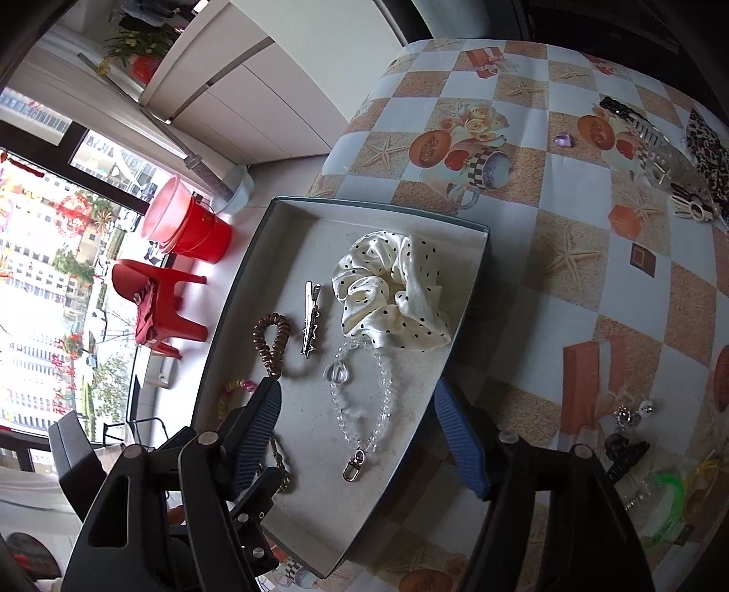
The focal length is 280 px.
(1) Ranking the spot at (425, 83) and the spot at (590, 296) by distance from the camera, which comes out farther?
Solution: The spot at (425, 83)
(2) Is the spot at (170, 324) nearer to the point the photo was taken from than the spot at (155, 423)? Answer yes or no.
Solution: Yes
(3) Depth to the spot at (290, 288), please. [cm]
Solution: 26.4 centimeters
(4) What's the spatial distance between the spot at (170, 324) and the spot at (541, 113), in cm?
Solution: 149.1 centimeters
(5) Let me check the distance from the spot at (425, 83) to the spot at (590, 296). [cm]
Solution: 30.7 centimeters
(6) depth from camera for the spot at (560, 499)
[cm]
Solution: 5.2 centimeters
(7) What distance is the spot at (541, 113) from the camera at, in cm?
Solution: 18.1 centimeters
